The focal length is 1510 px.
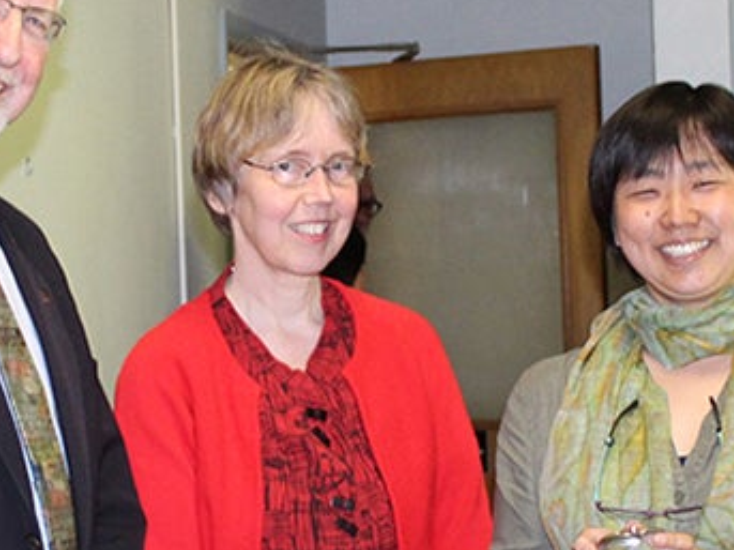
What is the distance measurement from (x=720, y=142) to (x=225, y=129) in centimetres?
66

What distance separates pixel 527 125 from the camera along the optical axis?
15.4 feet

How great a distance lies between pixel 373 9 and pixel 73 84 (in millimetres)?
2663

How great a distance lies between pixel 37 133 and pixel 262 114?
0.66m

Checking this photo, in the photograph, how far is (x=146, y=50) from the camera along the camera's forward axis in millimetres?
3120

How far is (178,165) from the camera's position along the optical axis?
3.29 m

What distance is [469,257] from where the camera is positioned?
15.9 ft

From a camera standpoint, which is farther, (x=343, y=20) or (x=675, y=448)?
(x=343, y=20)

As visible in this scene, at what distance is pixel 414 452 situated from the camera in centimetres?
209

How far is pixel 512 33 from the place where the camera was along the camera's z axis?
5.17 meters

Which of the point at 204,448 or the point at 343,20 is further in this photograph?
the point at 343,20

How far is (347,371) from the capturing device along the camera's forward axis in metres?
2.10

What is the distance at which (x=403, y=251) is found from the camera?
4.87 m

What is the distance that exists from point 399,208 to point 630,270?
108 inches

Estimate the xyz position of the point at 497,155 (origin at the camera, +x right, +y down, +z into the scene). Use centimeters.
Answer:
(41, -38, 475)

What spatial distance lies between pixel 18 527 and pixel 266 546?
1.60 ft

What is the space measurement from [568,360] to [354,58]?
3.33m

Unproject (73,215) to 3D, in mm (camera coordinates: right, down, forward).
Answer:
(-526, -108, 2699)

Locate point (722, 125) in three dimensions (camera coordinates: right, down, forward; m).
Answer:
(0.45, -0.19, 1.94)

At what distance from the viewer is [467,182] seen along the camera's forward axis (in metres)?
4.81

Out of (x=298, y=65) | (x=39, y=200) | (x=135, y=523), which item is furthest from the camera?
(x=39, y=200)

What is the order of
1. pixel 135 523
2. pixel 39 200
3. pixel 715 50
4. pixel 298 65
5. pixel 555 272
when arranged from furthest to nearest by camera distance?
pixel 555 272
pixel 715 50
pixel 39 200
pixel 298 65
pixel 135 523

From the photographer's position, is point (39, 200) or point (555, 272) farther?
point (555, 272)
